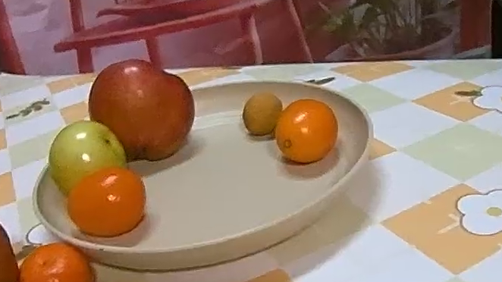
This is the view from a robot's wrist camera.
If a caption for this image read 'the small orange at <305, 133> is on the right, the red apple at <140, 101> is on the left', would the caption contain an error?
No
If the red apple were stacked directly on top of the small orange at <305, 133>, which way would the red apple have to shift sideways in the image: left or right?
Right
